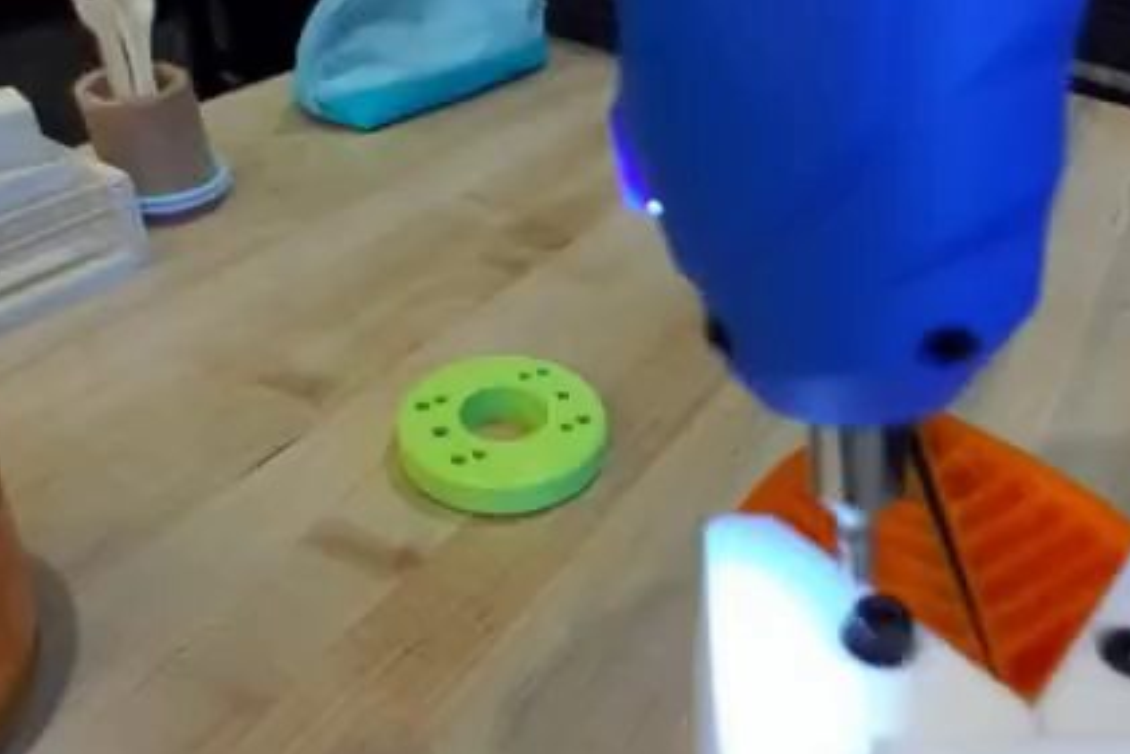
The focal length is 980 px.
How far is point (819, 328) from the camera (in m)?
0.099
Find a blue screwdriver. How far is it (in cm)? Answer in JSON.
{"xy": [854, 154], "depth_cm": 8.8}
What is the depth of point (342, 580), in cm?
36.1
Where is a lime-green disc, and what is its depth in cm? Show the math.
Pixel: (500, 427)
Opposite edges: (398, 436), (605, 436)
Span in pixels = 605 - 398 = 207 px
Physical span ~ 8.5 cm
Depth = focal length * physical span / span in pixels = 980 * 8.5 / 207 = 40.2 cm
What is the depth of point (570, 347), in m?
0.492
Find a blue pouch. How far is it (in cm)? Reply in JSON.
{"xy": [428, 30], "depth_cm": 69.4}
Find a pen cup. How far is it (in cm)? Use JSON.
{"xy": [151, 135], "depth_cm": 52.9}
